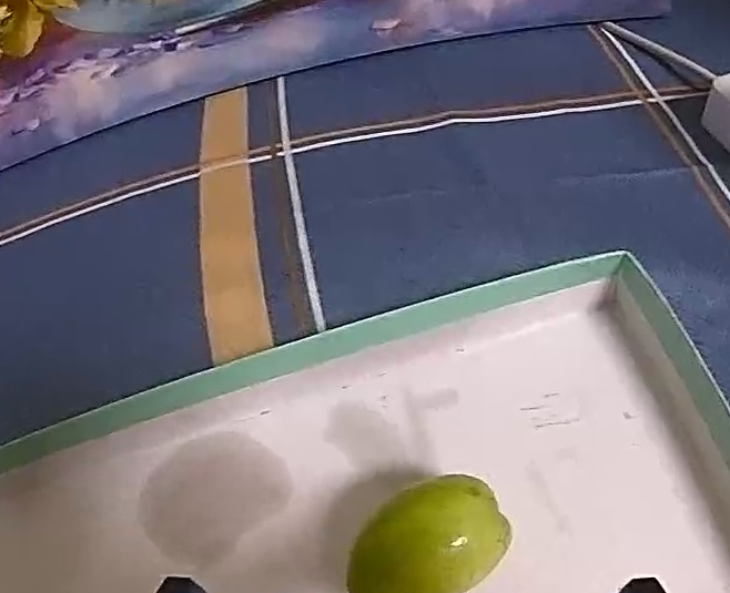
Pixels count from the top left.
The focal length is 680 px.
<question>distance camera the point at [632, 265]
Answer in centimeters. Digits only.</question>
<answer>23.7</answer>
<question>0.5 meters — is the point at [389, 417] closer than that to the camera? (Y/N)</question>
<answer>Y.</answer>
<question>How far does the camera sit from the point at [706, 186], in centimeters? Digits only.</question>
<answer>29.6</answer>
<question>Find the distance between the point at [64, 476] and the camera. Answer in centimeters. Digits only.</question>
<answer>24.7</answer>
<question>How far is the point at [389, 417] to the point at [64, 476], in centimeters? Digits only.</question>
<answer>13.2</answer>
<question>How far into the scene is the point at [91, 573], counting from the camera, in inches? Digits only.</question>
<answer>8.8</answer>
